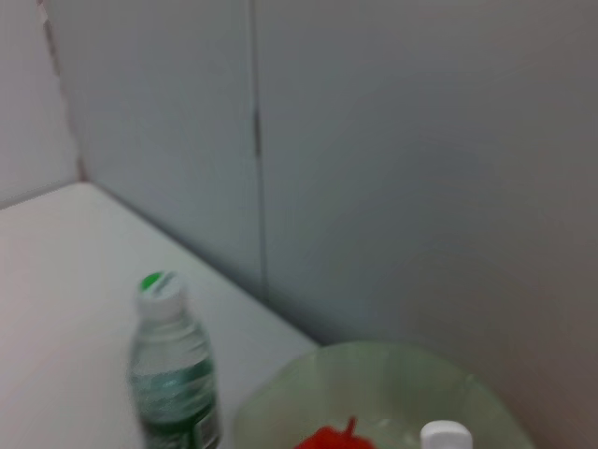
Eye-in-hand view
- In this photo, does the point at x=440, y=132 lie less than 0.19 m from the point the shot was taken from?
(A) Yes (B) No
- (B)
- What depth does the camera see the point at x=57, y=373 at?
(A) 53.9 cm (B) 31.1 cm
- (A)
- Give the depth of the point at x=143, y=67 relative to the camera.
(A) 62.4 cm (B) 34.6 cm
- (A)
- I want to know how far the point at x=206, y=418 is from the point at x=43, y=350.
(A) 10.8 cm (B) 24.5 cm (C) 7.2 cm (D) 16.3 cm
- (B)
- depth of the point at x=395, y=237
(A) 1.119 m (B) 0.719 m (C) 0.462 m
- (C)
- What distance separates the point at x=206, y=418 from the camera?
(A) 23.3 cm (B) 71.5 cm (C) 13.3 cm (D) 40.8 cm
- (D)
